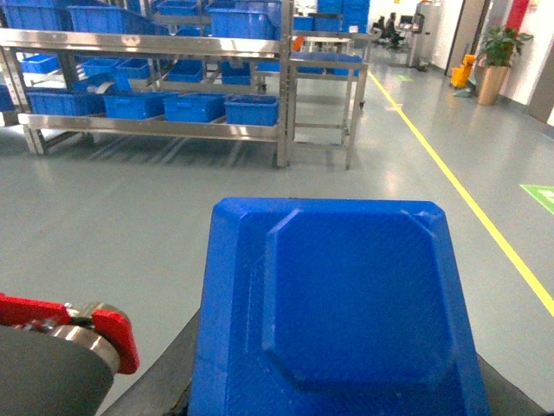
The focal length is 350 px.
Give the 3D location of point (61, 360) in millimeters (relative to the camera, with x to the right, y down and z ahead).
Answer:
(-215, 139, 335)

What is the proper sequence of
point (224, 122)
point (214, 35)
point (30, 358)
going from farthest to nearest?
1. point (224, 122)
2. point (214, 35)
3. point (30, 358)

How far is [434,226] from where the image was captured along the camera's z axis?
0.219 feet

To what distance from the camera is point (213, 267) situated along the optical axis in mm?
63

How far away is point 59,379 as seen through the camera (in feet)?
1.058

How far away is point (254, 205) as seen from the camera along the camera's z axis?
0.070 meters

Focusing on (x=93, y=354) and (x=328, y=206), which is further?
(x=93, y=354)

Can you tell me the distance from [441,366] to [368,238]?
25 mm

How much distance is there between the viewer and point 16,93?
251.9 cm

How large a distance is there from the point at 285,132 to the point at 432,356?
2.625 m

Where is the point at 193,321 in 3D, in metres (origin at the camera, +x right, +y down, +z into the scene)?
(-0.019, 0.022, 0.072)

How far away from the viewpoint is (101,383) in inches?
14.09

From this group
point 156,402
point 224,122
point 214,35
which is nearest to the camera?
point 156,402

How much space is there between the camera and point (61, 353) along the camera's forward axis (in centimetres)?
34.1

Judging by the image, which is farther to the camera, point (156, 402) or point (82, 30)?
point (82, 30)

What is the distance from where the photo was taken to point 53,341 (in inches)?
13.65

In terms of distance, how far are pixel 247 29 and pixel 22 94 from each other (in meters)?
1.749

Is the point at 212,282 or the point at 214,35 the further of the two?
the point at 214,35

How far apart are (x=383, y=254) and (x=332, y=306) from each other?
1.4 centimetres

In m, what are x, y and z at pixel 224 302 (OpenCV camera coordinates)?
(-0.010, 0.015, 0.061)

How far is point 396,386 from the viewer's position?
6.1 centimetres
